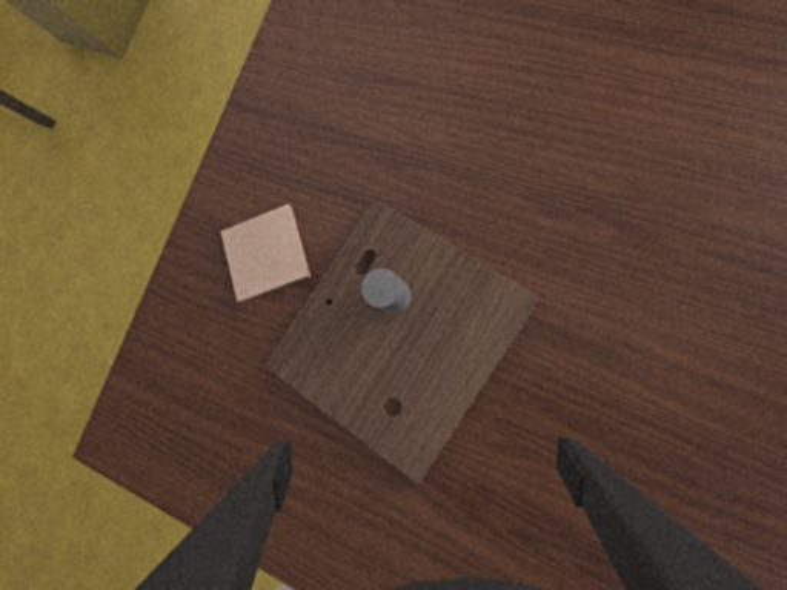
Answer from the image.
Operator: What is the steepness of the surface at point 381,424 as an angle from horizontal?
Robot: 1°
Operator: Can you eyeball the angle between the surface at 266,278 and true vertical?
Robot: 90°
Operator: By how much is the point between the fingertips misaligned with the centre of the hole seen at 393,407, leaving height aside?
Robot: 4.3 cm
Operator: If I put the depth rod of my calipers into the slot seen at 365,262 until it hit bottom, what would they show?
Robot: 0.6 cm
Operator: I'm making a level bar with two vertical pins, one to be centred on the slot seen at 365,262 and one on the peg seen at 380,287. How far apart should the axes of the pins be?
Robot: 2.8 cm
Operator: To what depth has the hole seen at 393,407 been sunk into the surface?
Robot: 0.5 cm
